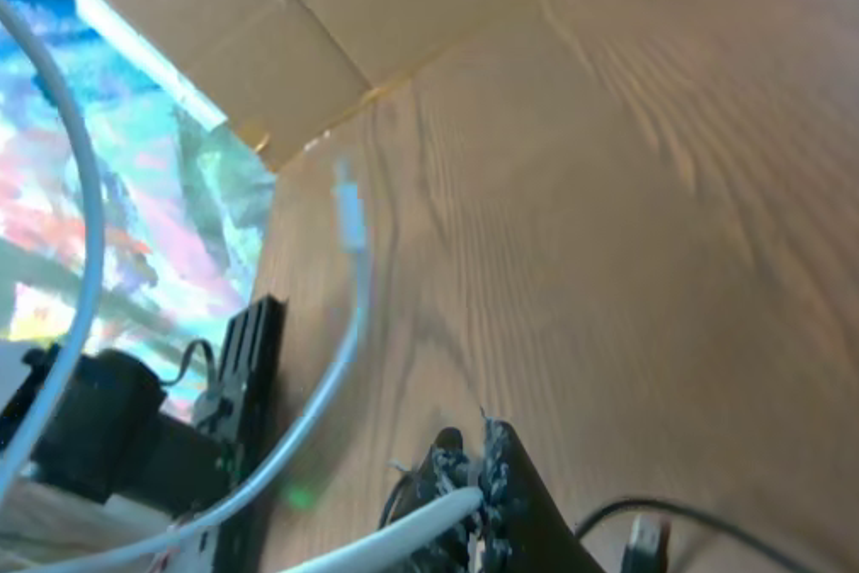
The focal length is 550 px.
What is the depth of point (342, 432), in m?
0.407
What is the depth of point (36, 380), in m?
0.334
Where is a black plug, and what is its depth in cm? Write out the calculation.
Position in the image: (645, 539)
Endpoints: (625, 553), (668, 556)
Apparent size = sqrt((668 - 625)**2 + (556 - 553)**2) = 43 px
Physical size ~ 1.8 cm
Distance from the camera = focal length * physical size / apparent size = 550 * 1.8 / 43 = 23.0 cm
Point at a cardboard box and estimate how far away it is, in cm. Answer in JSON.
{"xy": [347, 50], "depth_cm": 77.0}
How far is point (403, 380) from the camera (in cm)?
40.2
